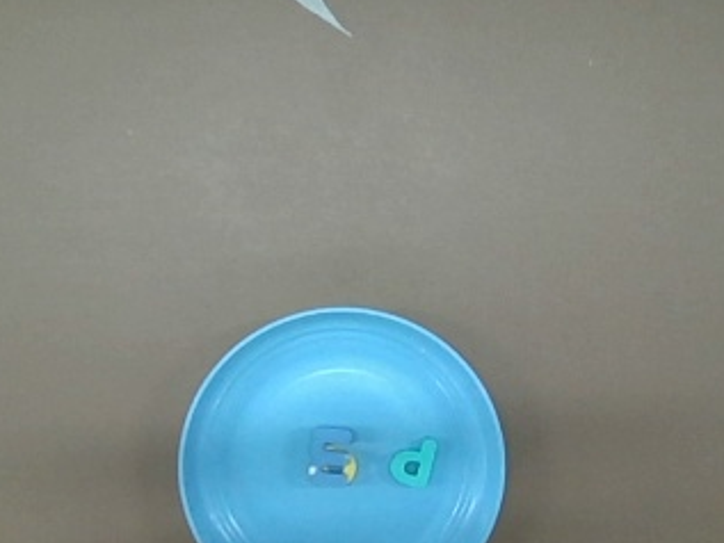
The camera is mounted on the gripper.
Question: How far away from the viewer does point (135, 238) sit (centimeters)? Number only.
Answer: 54.7

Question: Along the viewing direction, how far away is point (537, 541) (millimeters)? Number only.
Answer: 558

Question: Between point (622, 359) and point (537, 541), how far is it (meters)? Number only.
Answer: 0.128

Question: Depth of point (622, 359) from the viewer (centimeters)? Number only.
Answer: 56.0

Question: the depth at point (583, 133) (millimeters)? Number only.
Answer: 559

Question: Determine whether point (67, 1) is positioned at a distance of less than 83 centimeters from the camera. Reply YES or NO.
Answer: YES

